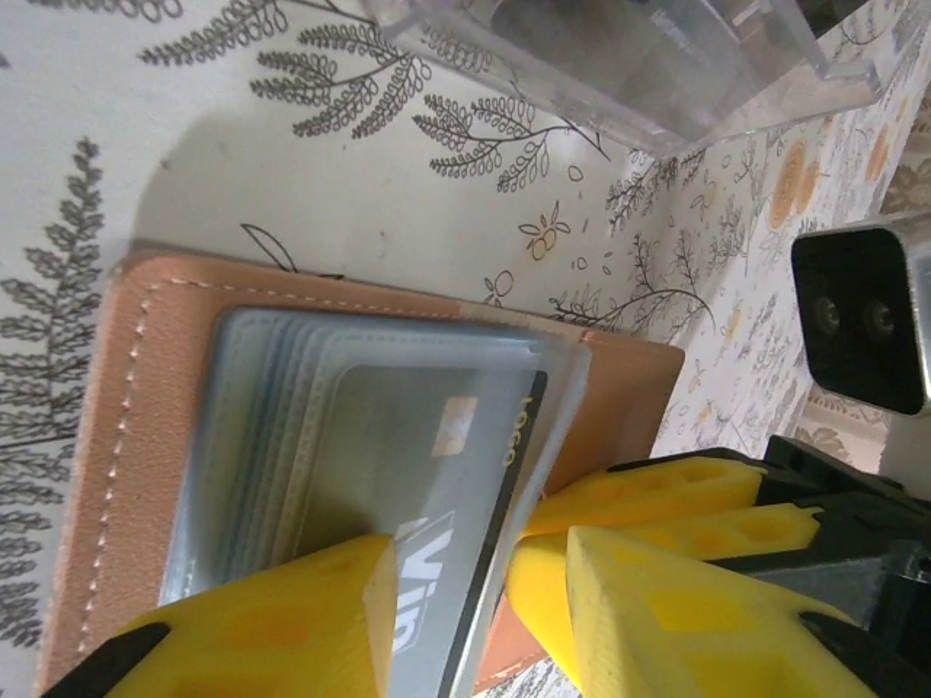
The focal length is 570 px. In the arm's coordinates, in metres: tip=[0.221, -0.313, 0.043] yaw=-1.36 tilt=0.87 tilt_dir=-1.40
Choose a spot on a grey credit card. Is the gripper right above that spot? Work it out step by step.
Grey credit card: pixel (424, 466)
Going straight down, the gripper lands at: (422, 519)
Offset right in the picture ≈ 0.001 m
Offset up in the picture ≈ 0.011 m
Picture right, in the arm's axes = (cos(yaw), sin(yaw)) = (cos(-1.36), sin(-1.36)) = (0.209, -0.978)
Picture up, in the arm's axes = (-sin(yaw), cos(yaw)) = (0.978, 0.209)
Move = offset right × picture right + offset up × picture up = 0.001 × (0.209, -0.978) + 0.011 × (0.978, 0.209) = (0.011, 0.001) m
Goal = tip + move = (0.221, -0.313) + (0.011, 0.001) = (0.232, -0.312) m
Distance to move = √(0.011² + 0.001²) = 0.011 m
Lined up (within 0.02 m)? 0.011 < 0.02, so yes
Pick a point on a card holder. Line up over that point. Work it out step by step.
Card holder: pixel (147, 378)
Going straight down, the gripper lands at: (422, 519)
Offset right in the picture ≈ -0.033 m
Offset up in the picture ≈ 0.041 m
Picture right, in the arm's axes = (cos(yaw), sin(yaw)) = (cos(-1.36), sin(-1.36)) = (0.209, -0.978)
Picture up, in the arm's axes = (-sin(yaw), cos(yaw)) = (0.978, 0.209)
Move = offset right × picture right + offset up × picture up = -0.033 × (0.209, -0.978) + 0.041 × (0.978, 0.209) = (0.033, 0.041) m
Goal = tip + move = (0.221, -0.313) + (0.033, 0.041) = (0.254, -0.272) m
Distance to move = √(0.033² + 0.041²) = 0.053 m
Already lined up (within 0.02 m)? 0.053 ≥ 0.02, so no
